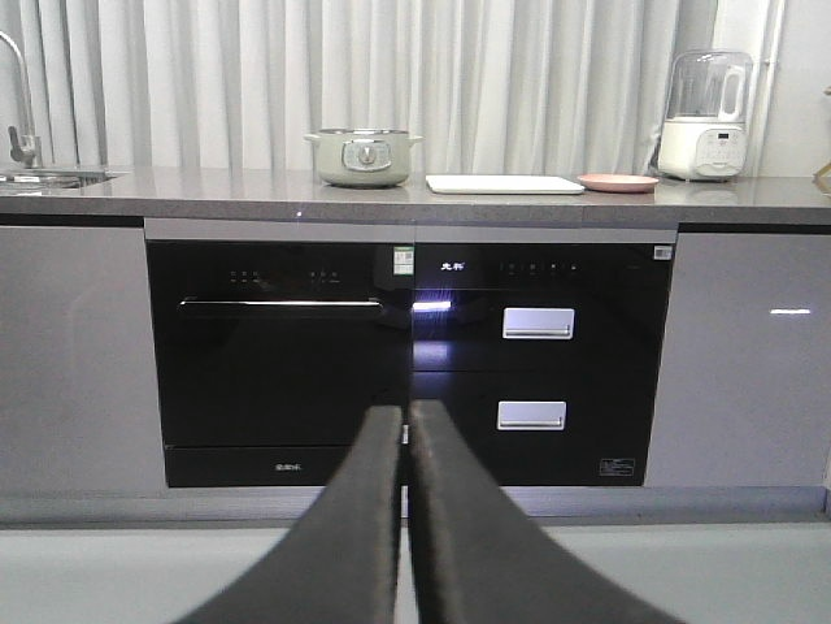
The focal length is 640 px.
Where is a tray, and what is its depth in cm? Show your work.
Pixel: (504, 186)
Endpoints: (427, 185), (582, 185)
Span in pixels = 582 - 427 = 155 px
Real span ~ 38.5 cm
Depth = focal length * real span / span in pixels = 640 * 38.5 / 155 = 159.0 cm
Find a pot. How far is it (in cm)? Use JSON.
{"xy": [362, 156], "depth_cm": 155.0}
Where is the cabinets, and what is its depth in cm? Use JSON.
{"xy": [740, 351], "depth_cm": 149.0}
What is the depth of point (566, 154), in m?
2.028
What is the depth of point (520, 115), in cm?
199.7
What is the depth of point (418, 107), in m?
1.958
